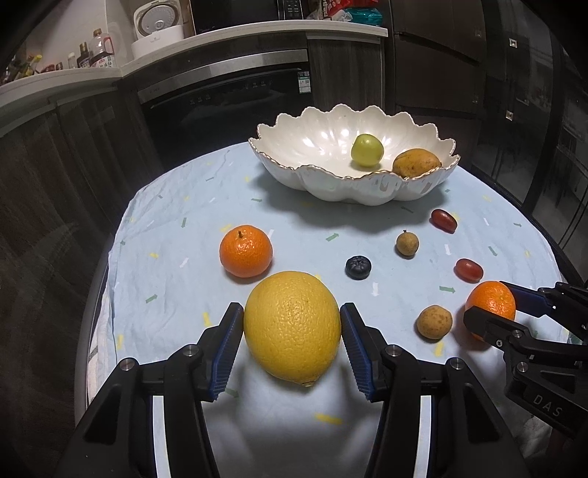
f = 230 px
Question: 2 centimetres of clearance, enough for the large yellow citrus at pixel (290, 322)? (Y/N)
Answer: N.

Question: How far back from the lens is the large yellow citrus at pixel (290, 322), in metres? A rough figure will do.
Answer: Around 0.10 metres.

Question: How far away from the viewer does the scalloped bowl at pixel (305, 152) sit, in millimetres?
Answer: About 348 millimetres from the camera.

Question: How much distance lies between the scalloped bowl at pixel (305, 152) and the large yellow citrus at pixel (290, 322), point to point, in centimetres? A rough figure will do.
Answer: Just about 32 centimetres.

